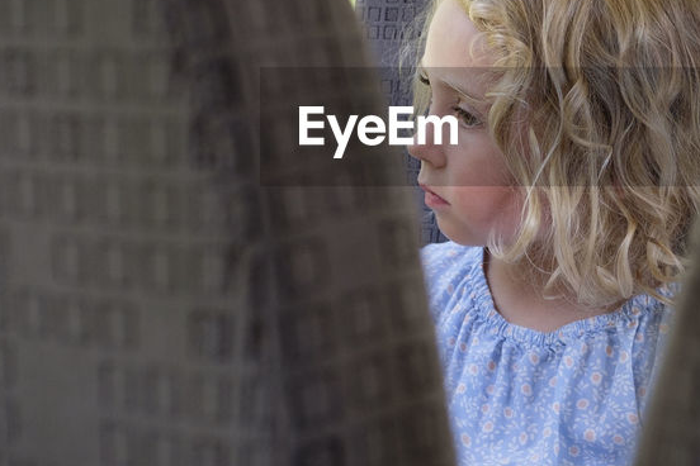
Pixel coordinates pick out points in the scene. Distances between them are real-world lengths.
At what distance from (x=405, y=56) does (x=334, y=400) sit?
0.83 m

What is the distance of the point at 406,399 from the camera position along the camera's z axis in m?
0.38

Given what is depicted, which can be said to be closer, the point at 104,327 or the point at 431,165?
the point at 104,327

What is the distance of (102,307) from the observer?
0.38 m

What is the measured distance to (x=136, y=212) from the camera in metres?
0.36

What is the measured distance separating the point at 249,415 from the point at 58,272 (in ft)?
0.21

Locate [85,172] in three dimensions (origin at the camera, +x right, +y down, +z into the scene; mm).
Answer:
(-65, -15, 370)

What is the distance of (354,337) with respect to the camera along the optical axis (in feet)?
1.19

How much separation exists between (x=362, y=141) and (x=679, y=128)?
0.80 metres

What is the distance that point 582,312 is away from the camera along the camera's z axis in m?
1.12

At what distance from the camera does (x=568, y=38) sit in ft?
3.66

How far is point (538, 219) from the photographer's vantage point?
1124 millimetres

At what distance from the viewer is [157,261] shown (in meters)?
0.36

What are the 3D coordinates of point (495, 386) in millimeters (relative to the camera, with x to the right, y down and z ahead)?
(110, 116, 1104)

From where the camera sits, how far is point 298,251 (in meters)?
0.35

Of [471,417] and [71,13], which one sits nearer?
[71,13]

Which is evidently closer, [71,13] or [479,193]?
[71,13]

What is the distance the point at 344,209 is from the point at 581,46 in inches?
30.8

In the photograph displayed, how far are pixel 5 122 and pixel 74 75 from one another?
1.1 inches

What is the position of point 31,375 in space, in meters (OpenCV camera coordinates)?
(-0.08, 0.04, 0.40)

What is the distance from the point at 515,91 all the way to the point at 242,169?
0.80 metres
